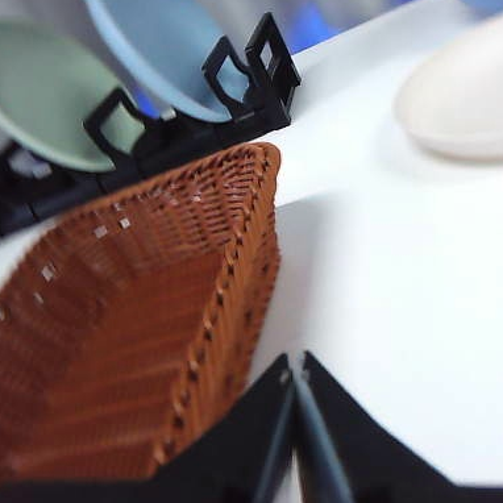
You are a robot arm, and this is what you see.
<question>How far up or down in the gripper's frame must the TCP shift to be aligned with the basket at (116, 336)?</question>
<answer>11.6cm down</answer>
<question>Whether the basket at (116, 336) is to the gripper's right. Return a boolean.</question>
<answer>false</answer>
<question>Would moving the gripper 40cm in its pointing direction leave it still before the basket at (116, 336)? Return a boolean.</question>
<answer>false</answer>
